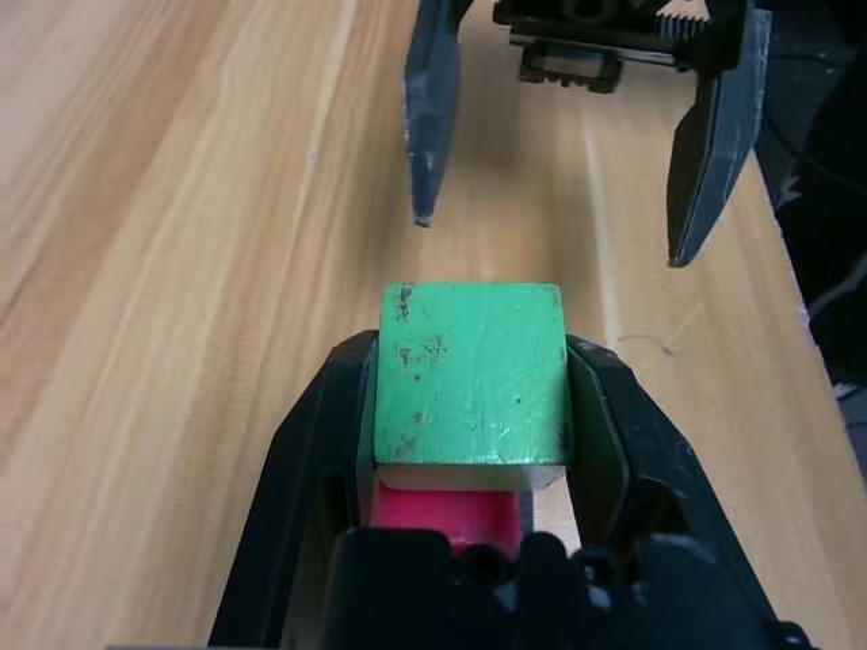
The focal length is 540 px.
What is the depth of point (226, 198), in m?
0.258
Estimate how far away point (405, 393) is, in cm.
10.5
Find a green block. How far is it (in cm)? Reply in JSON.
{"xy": [474, 409], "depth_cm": 10.4}
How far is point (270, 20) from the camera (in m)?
0.338
